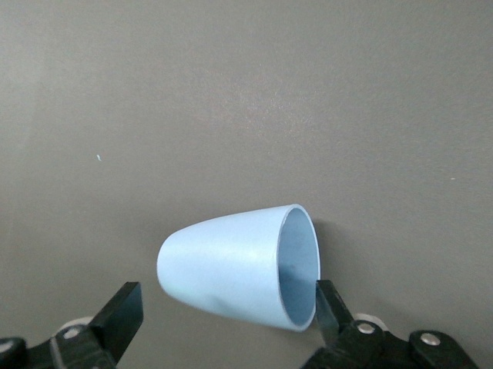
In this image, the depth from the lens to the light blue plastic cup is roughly 158 mm.
